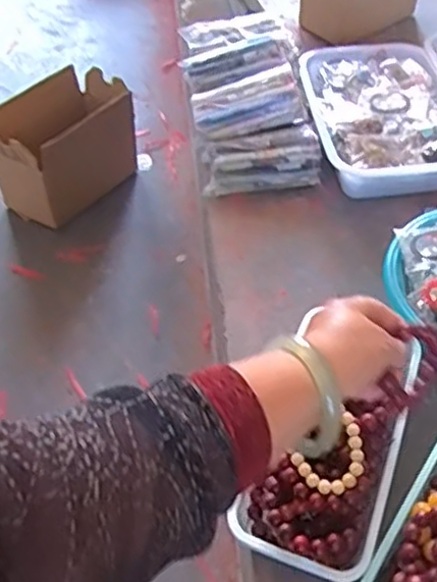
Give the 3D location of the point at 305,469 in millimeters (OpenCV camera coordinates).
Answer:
(76, 154, 606)

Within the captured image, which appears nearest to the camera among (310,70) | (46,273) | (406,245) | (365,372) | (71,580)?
(71,580)

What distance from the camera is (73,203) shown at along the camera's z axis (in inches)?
43.70

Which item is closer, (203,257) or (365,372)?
(365,372)

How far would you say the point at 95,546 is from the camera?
0.311 meters

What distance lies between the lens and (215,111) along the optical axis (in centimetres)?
90.1

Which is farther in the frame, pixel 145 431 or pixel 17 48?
pixel 17 48

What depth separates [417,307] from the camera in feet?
2.389

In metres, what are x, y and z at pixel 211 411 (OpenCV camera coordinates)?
(-0.003, 0.062, 0.365)

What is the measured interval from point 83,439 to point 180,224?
2.709 ft

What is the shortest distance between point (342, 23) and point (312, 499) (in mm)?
811

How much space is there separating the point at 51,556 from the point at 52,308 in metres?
0.787

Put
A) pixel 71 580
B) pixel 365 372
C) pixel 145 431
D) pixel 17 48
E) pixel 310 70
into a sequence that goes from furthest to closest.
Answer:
pixel 17 48 → pixel 310 70 → pixel 365 372 → pixel 145 431 → pixel 71 580

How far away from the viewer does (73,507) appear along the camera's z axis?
309mm

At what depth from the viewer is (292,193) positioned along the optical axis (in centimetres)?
92.8

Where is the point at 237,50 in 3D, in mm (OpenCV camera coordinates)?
(27, -340, 943)

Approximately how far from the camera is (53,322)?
104.9 cm

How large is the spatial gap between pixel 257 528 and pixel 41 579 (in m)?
0.371

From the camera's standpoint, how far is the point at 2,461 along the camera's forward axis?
12.00 inches

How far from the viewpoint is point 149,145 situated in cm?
126.0

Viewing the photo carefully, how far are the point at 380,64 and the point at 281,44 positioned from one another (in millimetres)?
150

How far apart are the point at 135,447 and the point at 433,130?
0.710m

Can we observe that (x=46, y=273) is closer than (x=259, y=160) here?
No
